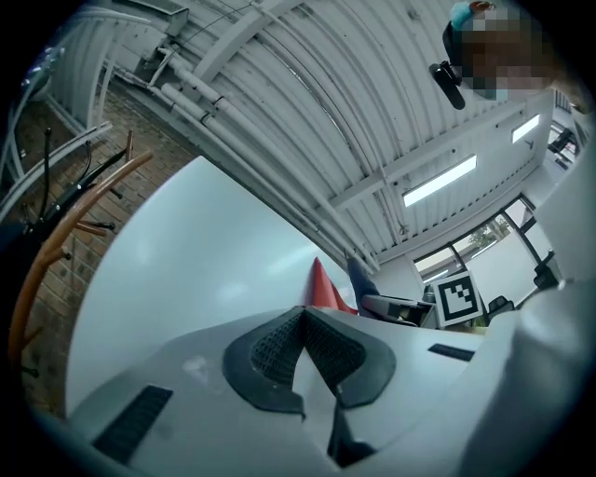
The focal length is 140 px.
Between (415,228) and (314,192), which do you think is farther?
(415,228)

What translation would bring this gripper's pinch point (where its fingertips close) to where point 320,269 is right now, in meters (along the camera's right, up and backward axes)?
(0.026, -0.001, -0.132)

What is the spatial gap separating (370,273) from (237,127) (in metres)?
3.012

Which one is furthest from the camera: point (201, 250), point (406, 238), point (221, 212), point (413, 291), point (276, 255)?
point (406, 238)

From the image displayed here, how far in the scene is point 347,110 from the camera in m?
1.028

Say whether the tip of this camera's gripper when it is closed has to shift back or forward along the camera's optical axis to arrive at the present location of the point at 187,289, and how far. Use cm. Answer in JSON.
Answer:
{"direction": "back", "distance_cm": 2.0}

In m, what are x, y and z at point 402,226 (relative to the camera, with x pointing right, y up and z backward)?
(1.427, 0.162, -1.742)

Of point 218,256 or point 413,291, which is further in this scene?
point 413,291

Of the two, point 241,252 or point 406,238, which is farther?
point 406,238

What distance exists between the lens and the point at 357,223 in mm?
2191

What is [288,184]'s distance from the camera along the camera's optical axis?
48.91 inches

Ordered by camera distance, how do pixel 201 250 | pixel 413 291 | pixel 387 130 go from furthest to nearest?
pixel 413 291
pixel 387 130
pixel 201 250

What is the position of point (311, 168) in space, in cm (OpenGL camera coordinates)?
(11.4, 79.3, -149.6)

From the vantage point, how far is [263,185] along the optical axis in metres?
1.315

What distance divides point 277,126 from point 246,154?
0.494 meters

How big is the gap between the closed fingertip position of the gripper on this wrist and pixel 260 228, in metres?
0.122

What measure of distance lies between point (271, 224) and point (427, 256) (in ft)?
11.871

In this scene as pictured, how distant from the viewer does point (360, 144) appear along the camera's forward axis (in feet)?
4.200

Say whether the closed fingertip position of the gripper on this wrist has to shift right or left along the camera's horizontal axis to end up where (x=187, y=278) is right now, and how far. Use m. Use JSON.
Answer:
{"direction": "left", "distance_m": 0.100}

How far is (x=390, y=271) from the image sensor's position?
265.5 centimetres

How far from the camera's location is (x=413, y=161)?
3.901 feet

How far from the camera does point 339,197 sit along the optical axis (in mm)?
1711

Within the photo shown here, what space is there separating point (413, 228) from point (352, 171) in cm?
187.5

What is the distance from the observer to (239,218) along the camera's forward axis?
16.8 centimetres

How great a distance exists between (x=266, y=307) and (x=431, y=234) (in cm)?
340.9

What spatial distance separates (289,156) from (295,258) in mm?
1478

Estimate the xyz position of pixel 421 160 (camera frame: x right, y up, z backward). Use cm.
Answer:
(132.6, 86.1, -116.5)
